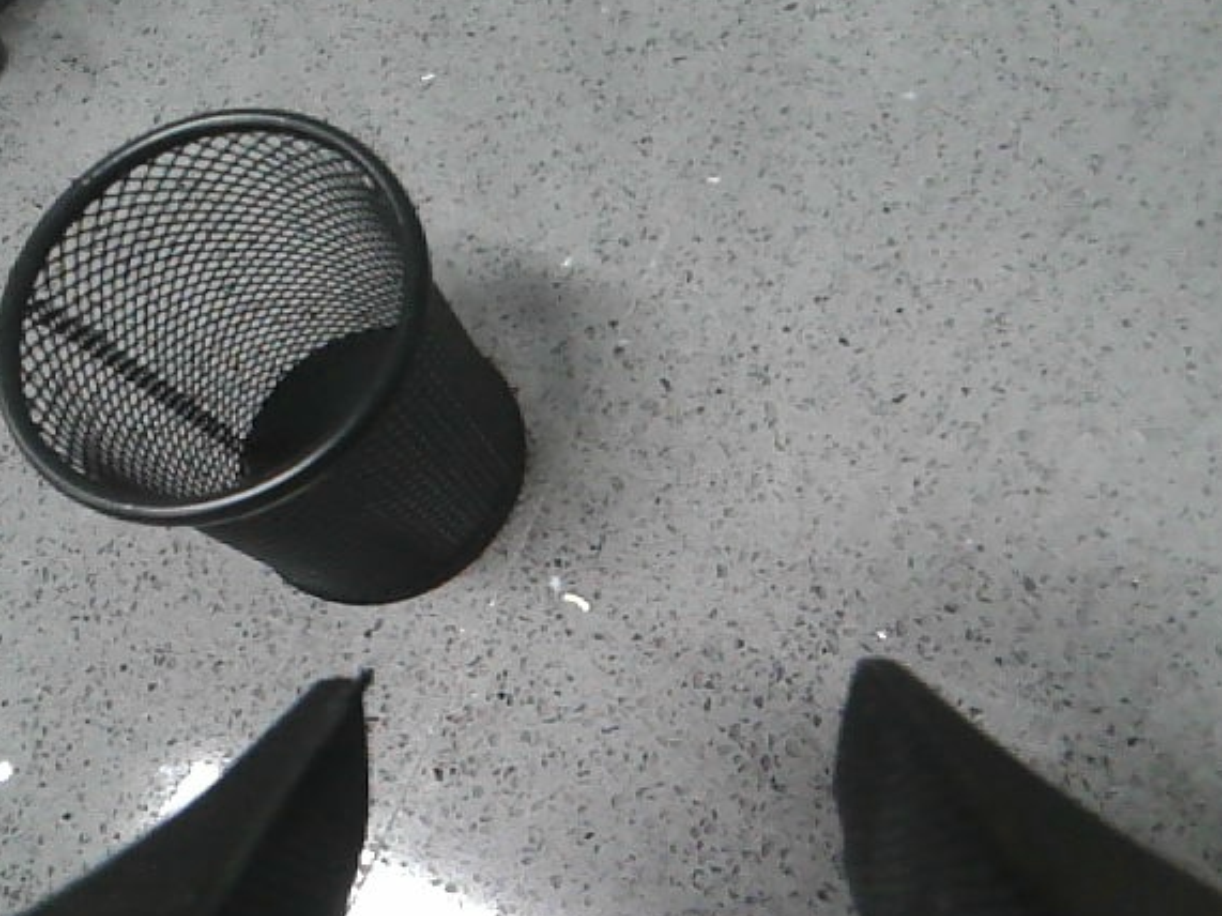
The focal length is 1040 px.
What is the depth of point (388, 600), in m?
0.27
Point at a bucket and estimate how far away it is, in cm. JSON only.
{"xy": [238, 356], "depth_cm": 28.1}
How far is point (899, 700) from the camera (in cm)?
10.1
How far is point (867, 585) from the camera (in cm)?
26.0
